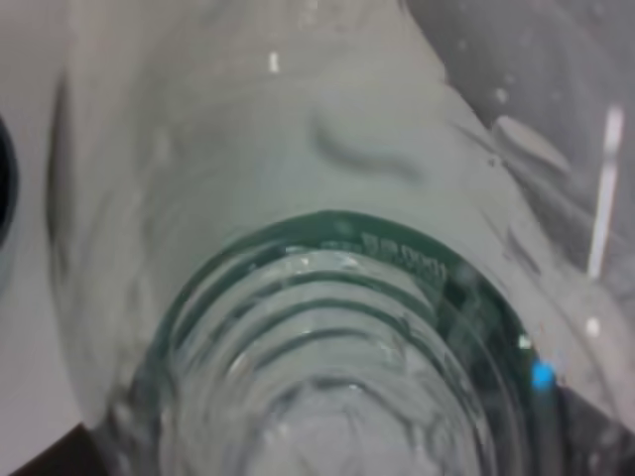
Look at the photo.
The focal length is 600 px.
Along the camera's viewing axis, the surface at (601, 451) is 80 millimetres out.
From the viewpoint of this photo, the surface at (76, 443) is 82 millimetres away.
Measured from the camera, the surface at (540, 454) is 91 millimetres away.
The depth of the surface at (577, 420) is 88 millimetres.
The surface at (567, 405) has a depth from the camera of 93 millimetres.
The distance of the surface at (567, 405) from the surface at (540, 454) is about 9 millimetres.
Seen from the camera, the surface at (630, 381) lies at a depth of 340 millimetres.
The surface at (524, 412) lies at roughly 96 millimetres from the camera.
